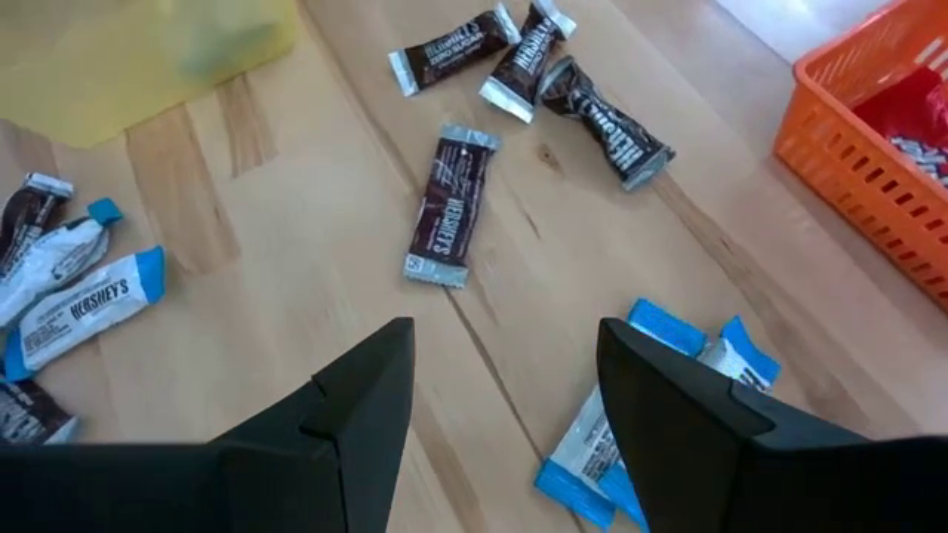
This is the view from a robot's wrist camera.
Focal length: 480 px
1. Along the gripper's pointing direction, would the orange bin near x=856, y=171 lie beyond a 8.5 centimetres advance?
yes
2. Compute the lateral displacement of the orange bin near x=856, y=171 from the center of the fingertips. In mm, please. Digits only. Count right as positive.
155
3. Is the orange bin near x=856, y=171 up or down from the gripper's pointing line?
up
